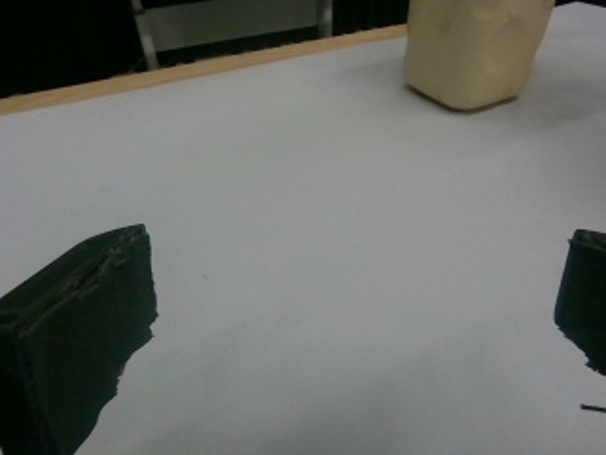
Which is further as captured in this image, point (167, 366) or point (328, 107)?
point (328, 107)

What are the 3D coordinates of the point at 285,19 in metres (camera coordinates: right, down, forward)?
(-0.074, -0.875, 1.732)

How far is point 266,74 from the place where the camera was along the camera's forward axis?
0.388m

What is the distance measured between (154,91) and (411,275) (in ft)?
0.938

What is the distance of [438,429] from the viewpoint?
0.140 meters

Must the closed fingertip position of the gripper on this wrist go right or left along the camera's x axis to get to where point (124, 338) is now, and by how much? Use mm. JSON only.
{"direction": "left", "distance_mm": 46}

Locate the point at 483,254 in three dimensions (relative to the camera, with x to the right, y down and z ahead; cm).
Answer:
(9.1, 1.4, 20.2)

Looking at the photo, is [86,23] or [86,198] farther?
[86,23]

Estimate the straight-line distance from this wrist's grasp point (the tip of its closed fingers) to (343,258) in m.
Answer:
0.091

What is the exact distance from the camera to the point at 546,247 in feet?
0.671

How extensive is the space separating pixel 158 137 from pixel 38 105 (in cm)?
17.5

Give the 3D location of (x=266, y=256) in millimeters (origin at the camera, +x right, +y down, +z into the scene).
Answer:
(-18, 15, 206)

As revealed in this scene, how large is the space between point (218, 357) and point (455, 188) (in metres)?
0.166

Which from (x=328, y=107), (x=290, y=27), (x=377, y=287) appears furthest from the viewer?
(x=290, y=27)

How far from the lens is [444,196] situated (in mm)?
239

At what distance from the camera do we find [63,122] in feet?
1.059

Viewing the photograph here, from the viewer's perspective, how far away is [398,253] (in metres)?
0.205

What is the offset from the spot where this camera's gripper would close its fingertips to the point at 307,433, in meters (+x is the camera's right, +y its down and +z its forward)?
(-0.012, 0.063, 0.028)

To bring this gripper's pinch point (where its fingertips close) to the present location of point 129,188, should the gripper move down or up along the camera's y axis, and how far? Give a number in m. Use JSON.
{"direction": "up", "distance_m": 0.031}

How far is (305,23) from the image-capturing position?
1.771 m

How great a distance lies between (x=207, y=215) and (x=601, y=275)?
0.190 m

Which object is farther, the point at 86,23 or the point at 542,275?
the point at 86,23

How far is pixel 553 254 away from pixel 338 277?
0.110 m

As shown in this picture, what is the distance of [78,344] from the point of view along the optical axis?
6.4cm

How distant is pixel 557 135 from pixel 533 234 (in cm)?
12.1

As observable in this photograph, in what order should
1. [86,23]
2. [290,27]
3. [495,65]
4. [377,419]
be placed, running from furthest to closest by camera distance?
[290,27], [86,23], [495,65], [377,419]

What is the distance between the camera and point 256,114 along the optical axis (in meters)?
0.324
